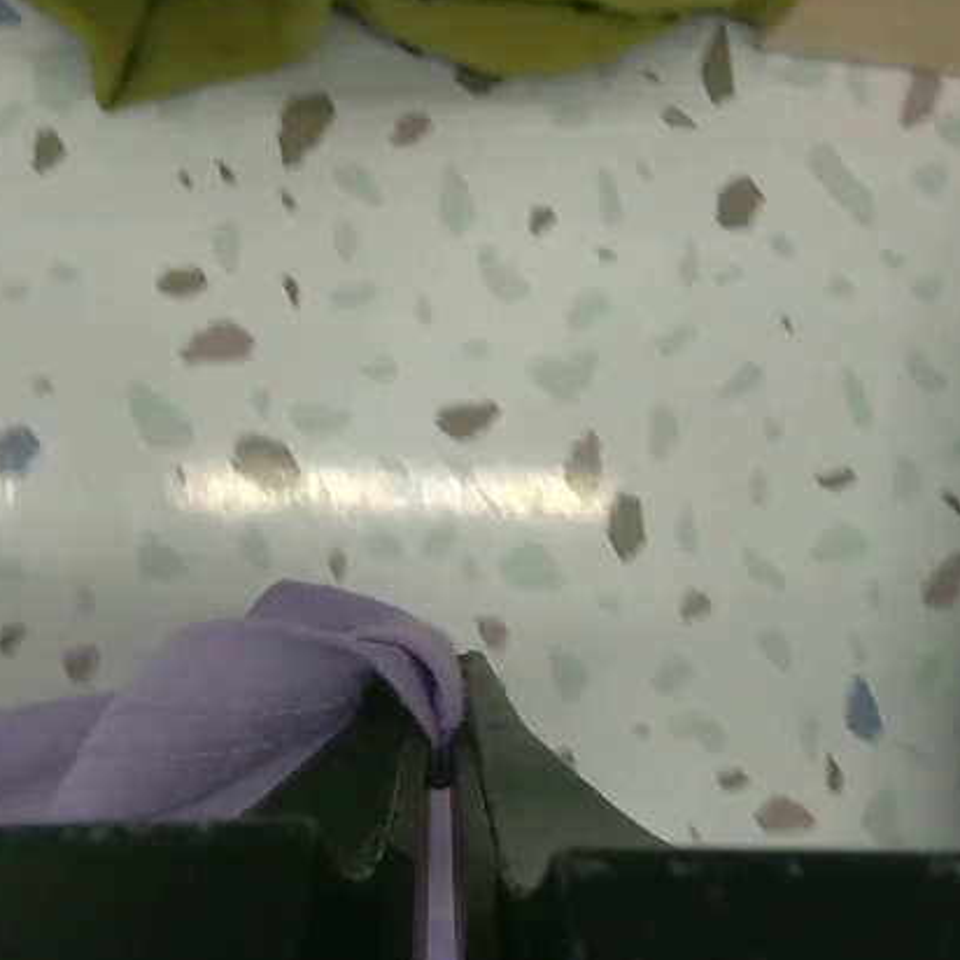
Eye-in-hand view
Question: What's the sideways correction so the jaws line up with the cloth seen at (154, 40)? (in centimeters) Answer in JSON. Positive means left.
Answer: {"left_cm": 8.1}

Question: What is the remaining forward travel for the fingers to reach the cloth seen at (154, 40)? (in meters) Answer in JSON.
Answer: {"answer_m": 0.192}

